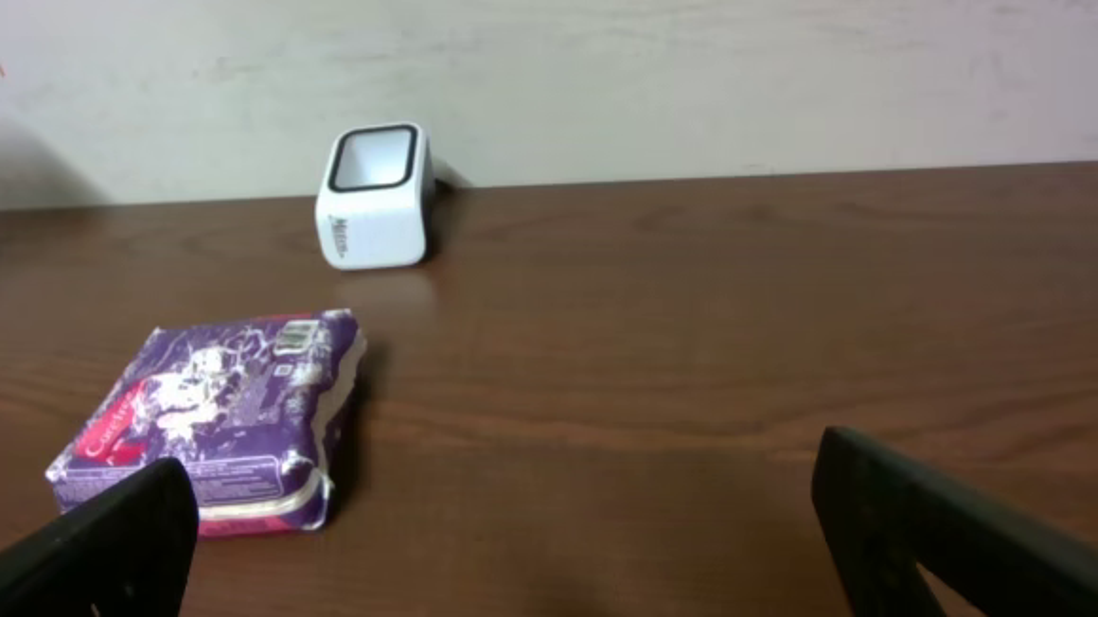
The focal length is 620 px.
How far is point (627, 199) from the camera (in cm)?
56.7
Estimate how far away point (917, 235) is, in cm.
45.0
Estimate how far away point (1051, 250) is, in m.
0.411
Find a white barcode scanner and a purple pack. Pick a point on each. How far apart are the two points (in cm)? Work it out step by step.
White barcode scanner: at (375, 190), depth ≈ 49.5 cm
Purple pack: at (230, 396), depth ≈ 30.0 cm
Difference in the image plane ≈ 13.2 cm
Depth difference = 49.5 - 30.0 = 19.5 cm
Distance = √(difference in the image plane² + depth difference²) = √(13.2² + 19.5²) = 23.5 cm
